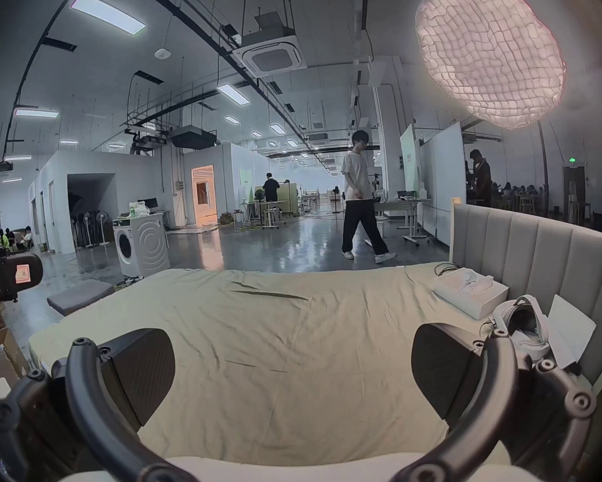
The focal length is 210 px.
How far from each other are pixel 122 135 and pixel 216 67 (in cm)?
410.5

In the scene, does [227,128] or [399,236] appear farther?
[227,128]

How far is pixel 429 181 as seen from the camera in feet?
11.303

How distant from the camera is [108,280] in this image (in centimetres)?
219.6

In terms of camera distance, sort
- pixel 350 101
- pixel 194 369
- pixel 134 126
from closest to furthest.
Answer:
pixel 194 369
pixel 134 126
pixel 350 101

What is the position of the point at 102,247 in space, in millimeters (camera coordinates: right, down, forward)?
(-5926, 309, 4577)

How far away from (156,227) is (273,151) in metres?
5.932

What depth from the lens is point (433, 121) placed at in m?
5.500

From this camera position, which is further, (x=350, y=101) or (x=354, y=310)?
(x=350, y=101)

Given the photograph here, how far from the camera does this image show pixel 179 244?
4.701 m

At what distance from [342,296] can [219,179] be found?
7339 millimetres

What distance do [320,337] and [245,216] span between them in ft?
21.551

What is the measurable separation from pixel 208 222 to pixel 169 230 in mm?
1520

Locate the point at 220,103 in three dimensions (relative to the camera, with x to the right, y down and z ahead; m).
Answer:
(-2.769, -4.765, 6.067)

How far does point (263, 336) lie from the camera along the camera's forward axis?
660 millimetres

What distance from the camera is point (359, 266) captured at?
8.586 feet

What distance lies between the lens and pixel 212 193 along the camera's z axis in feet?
24.067

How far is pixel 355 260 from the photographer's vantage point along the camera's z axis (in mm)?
2895

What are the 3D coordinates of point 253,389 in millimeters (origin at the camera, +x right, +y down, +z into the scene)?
(-111, 366, 438)

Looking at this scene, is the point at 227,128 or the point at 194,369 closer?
the point at 194,369

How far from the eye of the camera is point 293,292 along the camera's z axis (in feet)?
3.234

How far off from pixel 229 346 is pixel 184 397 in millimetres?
233

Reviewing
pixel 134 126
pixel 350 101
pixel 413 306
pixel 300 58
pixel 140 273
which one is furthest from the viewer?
pixel 350 101
